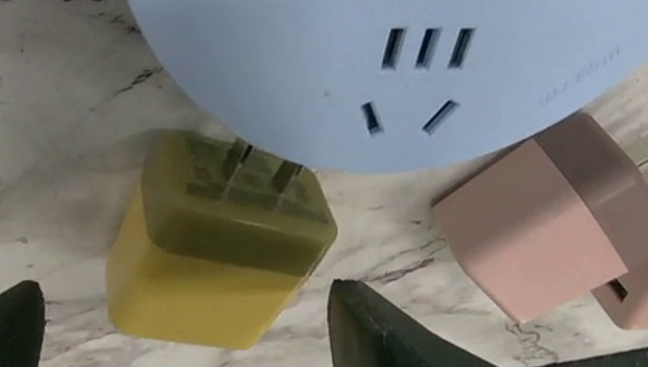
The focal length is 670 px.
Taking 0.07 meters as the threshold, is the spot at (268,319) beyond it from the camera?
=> Yep.
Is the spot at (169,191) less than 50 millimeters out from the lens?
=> Nope.
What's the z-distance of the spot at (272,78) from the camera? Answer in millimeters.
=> Around 113 millimeters.
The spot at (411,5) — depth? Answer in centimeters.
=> Around 11.3 centimeters.
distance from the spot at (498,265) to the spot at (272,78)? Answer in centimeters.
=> Around 8.9 centimeters.
